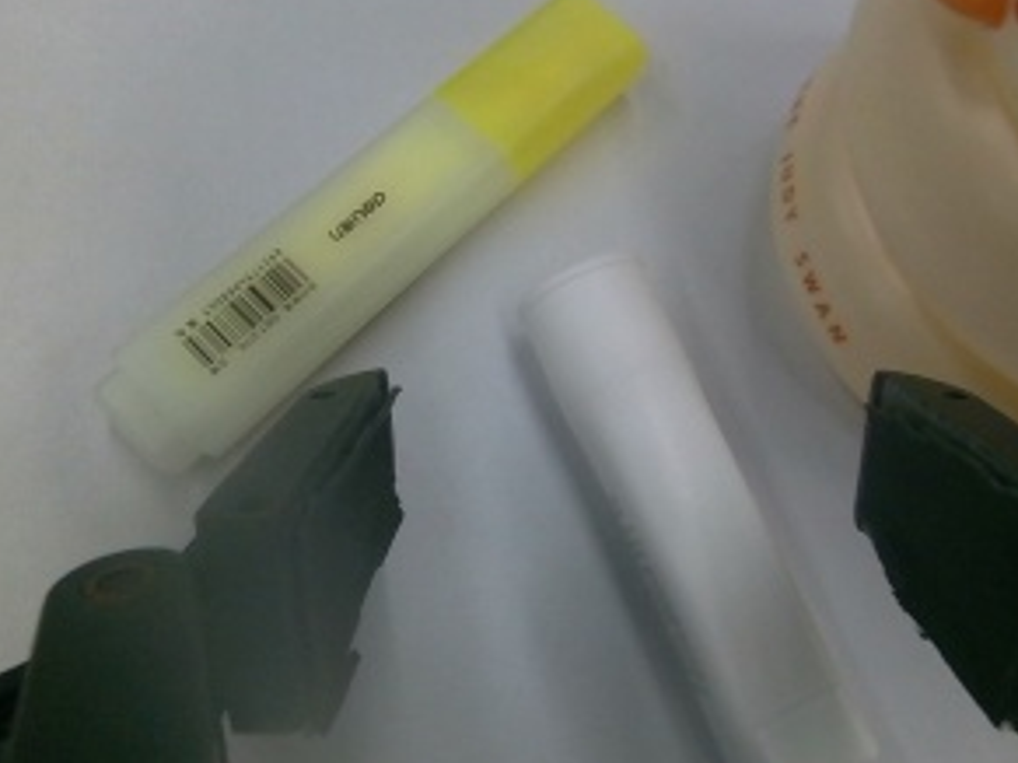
[request] If the two vertical halves of the frame changed places, would the white tube be found to the right of the centre line?
[reply] no
[request] Pulling the white tube to centre it in the picture: is the trailing edge its left or right side?
[reply] right
